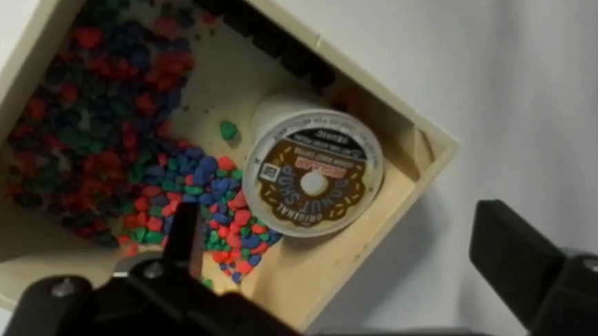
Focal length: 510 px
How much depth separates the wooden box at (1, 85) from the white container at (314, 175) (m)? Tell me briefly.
About 0.040 m further away.
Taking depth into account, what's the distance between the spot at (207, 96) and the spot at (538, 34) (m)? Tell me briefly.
About 0.146 m apart.
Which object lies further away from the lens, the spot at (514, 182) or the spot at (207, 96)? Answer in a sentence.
It would be the spot at (514, 182).
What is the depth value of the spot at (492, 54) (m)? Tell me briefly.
Depth: 0.231 m.
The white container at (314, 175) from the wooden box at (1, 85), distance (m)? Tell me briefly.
Roughly 0.104 m.
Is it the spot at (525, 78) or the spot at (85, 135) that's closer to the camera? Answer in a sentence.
I'd say the spot at (85, 135).
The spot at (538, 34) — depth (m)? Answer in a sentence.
Its depth is about 0.232 m.
